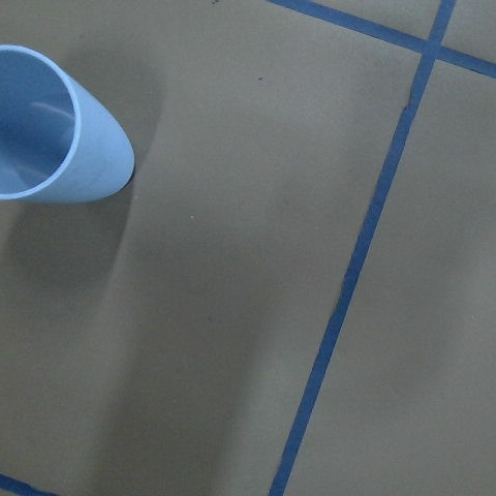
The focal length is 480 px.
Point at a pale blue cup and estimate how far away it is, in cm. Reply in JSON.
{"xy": [57, 149], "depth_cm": 33.0}
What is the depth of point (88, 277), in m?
0.342
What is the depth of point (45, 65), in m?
0.247
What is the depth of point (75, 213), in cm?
34.3
